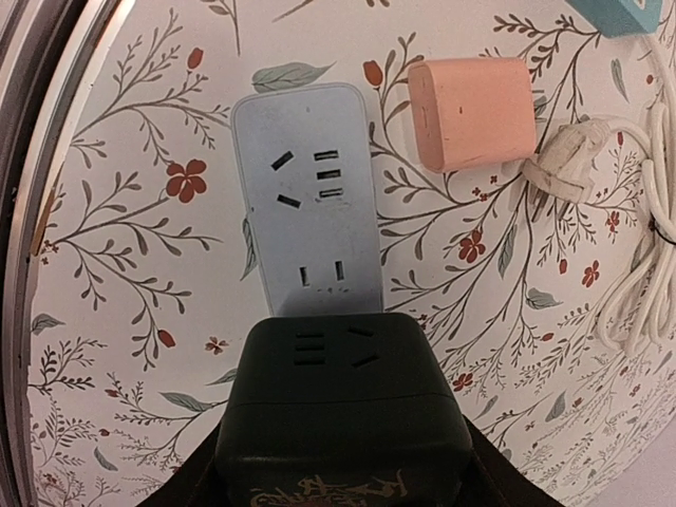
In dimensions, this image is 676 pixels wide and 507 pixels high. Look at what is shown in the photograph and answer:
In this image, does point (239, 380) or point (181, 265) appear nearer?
point (239, 380)

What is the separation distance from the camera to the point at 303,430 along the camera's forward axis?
0.226ft

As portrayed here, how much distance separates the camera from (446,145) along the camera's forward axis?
0.385 ft

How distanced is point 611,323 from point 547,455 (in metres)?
0.151

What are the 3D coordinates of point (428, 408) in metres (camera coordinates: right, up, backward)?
(0.020, -0.035, -0.073)

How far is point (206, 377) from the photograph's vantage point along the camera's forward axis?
17.2 centimetres

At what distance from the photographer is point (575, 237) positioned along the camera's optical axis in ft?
0.569

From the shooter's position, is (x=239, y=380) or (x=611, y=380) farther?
(x=611, y=380)

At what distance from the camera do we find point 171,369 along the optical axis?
0.167m

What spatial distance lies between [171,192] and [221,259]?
0.117 ft

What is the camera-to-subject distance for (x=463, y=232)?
0.530 ft

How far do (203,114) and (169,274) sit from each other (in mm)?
71

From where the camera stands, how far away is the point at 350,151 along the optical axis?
11.5cm

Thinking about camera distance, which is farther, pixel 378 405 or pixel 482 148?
pixel 482 148

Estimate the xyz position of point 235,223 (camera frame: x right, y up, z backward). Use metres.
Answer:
(-0.044, 0.011, -0.145)

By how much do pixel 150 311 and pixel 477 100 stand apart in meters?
0.166

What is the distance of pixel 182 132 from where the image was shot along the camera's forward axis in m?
0.128

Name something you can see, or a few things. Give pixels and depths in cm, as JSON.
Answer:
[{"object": "grey strip", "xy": [311, 201], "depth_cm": 11.9}, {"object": "black adapter", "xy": [343, 413], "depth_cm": 7.3}]
